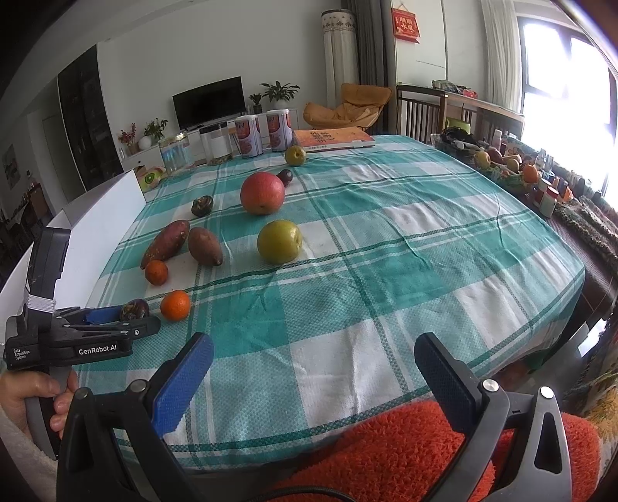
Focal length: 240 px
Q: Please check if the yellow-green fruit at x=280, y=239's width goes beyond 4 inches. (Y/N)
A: N
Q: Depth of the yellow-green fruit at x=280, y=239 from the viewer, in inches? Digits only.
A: 9.6
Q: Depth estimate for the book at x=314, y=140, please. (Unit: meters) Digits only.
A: 0.581
